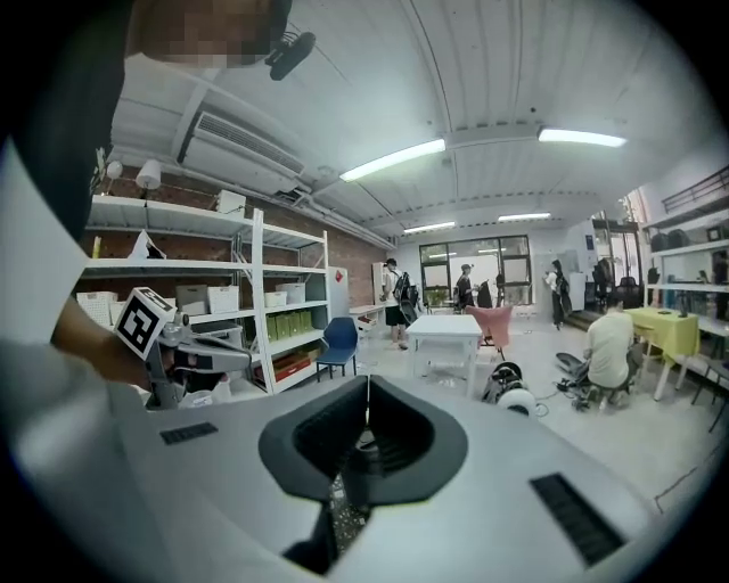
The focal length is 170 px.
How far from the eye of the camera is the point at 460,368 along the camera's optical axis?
6.746 feet

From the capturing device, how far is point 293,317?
2041 mm

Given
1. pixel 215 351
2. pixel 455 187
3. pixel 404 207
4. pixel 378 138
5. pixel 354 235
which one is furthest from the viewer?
pixel 354 235

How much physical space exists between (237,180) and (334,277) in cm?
181.4

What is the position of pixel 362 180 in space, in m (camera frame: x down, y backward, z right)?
(-1.762, -2.434, -0.102)

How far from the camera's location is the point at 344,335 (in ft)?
6.566

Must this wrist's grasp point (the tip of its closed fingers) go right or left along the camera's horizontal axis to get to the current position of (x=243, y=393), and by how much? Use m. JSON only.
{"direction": "left", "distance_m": 1.252}

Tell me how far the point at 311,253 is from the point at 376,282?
239.2cm

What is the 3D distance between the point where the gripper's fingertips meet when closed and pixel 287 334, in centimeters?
216.0

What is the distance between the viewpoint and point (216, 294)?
109.1 centimetres

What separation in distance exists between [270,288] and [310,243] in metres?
0.827

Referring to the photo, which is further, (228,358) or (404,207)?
(404,207)

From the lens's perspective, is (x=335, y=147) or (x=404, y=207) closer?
(x=335, y=147)

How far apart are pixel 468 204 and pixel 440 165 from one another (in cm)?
136.8

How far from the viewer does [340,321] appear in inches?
81.69

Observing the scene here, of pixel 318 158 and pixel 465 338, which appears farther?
pixel 318 158

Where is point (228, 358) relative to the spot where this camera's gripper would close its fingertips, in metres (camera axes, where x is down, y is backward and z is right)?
(0.037, -0.077, -0.182)

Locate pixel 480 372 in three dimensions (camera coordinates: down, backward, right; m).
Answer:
(1.049, -1.865, 1.428)

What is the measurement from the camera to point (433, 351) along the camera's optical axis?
140.2 cm

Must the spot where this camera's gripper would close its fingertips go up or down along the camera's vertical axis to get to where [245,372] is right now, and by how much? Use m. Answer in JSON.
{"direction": "down", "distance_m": 0.918}

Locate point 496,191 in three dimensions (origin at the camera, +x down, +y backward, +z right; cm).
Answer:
(-187.4, -251.1, 237.6)

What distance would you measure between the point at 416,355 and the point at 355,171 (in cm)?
198.6

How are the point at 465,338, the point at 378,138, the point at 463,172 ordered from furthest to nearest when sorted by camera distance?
1. the point at 463,172
2. the point at 378,138
3. the point at 465,338

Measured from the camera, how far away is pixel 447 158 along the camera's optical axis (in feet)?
6.130

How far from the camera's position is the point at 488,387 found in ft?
3.879

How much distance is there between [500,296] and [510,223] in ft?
9.491

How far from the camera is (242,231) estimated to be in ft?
5.011
